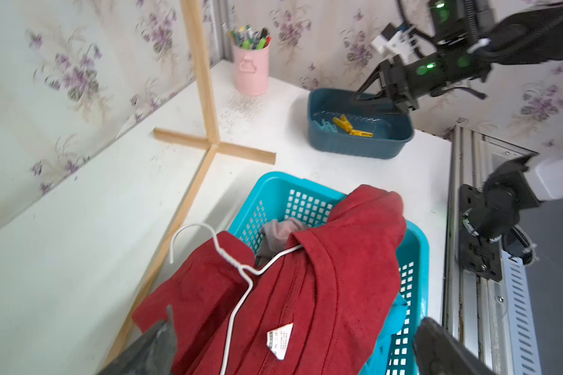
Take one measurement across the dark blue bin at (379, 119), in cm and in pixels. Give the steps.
True span ≈ 25.0 cm
Opposite edges: (308, 117), (413, 131)
Span in pixels = √((413 - 308)² + (131 - 117)²) = 106 px
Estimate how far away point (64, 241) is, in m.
0.41
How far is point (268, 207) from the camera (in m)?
0.41
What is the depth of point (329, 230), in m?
0.28
